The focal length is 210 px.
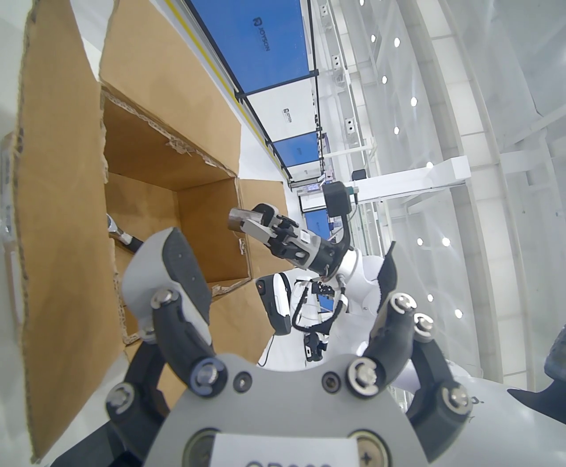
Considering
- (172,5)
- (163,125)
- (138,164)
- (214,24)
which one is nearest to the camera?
(163,125)

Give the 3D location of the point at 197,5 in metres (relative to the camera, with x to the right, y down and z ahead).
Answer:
(-0.817, -2.033, 1.731)

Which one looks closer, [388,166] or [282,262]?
[282,262]

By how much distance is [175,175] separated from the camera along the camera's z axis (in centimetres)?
39.0

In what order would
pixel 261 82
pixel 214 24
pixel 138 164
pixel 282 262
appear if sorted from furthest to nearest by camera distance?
pixel 261 82, pixel 214 24, pixel 282 262, pixel 138 164

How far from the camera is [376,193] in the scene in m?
5.028

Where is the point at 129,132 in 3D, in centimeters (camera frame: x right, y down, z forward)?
(-19.1, -12.1, 24.2)

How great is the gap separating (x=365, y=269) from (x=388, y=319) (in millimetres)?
275

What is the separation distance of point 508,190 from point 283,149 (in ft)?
15.391

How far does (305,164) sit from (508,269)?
15.995 ft

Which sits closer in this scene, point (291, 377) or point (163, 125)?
point (291, 377)

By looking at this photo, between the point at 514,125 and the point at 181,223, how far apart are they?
19.256ft

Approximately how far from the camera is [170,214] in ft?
1.480

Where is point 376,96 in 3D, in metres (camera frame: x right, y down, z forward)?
(2.365, -3.696, 5.544)

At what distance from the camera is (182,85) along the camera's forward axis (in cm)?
27.5

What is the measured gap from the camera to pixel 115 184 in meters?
0.331

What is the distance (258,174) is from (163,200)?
3.085 meters

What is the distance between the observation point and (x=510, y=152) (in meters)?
3.836

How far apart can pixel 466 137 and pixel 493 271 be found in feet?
9.436

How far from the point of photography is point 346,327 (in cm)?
32.7

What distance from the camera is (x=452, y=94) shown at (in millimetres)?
4266

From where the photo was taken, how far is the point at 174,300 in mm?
79

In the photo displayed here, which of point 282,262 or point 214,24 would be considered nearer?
point 282,262
